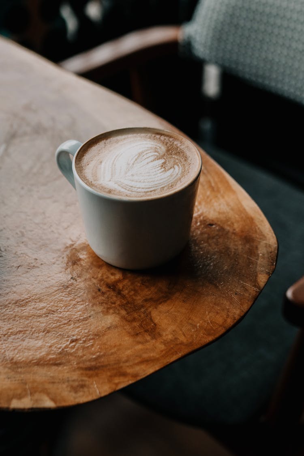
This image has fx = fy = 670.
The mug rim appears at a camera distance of 45.4cm.
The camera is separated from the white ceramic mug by 45.8cm.
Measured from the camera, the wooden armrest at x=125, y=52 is 85.1cm away.
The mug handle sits 50.7cm from the camera.
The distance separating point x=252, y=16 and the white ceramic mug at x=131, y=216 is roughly 49.8cm.
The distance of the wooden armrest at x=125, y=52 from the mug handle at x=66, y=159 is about 38.7cm.
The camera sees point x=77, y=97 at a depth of 69.4cm.
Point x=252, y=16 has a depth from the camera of 85.5cm.
